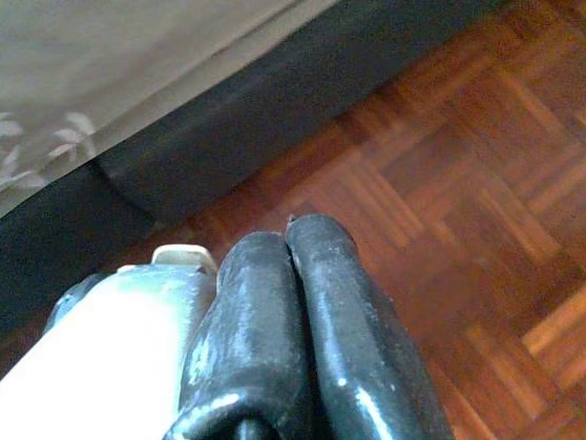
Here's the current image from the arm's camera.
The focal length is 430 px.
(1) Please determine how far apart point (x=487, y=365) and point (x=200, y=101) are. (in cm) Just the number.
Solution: 50.7
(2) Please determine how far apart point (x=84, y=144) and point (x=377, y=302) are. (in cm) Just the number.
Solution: 30.8
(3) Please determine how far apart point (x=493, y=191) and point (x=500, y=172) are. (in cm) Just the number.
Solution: 3.3
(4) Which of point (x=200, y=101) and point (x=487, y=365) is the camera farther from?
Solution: point (x=487, y=365)
